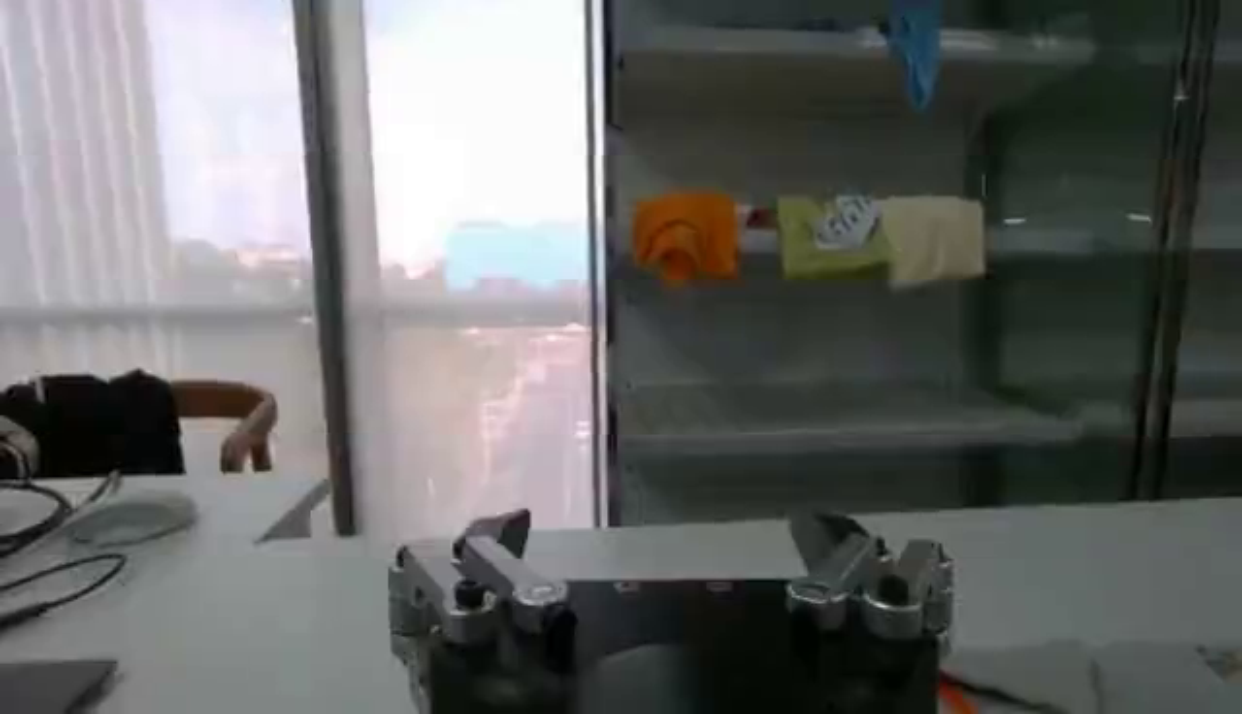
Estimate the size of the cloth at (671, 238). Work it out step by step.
True size ≈ 17.8 cm
Edge pixels: (633, 238), (736, 238)
Apparent size = 736 − 633 = 103 px
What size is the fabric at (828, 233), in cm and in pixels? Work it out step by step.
True size ≈ 18.1 cm
Edge pixels: (781, 238), (880, 228)
Apparent size = √((880 − 781)² + (238 − 228)²) = 100 px
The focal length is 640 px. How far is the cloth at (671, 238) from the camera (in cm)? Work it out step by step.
Depth = focal length × true size ÷ apparent size = 640 × 17.8 ÷ 103 = 110.6 cm
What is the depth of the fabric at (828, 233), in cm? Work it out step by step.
Depth = focal length × true size ÷ apparent size = 640 × 18.1 ÷ 100 = 115.8 cm
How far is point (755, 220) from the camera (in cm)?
118.3
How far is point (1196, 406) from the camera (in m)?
1.309
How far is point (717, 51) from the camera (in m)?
1.137
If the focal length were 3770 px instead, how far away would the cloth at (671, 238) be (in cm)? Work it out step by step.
Depth = focal length × true size ÷ apparent size = 3770 × 17.8 ÷ 103 = 651.5 cm
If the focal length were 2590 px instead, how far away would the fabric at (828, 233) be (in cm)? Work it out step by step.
Depth = focal length × true size ÷ apparent size = 2590 × 18.1 ÷ 100 = 468.8 cm
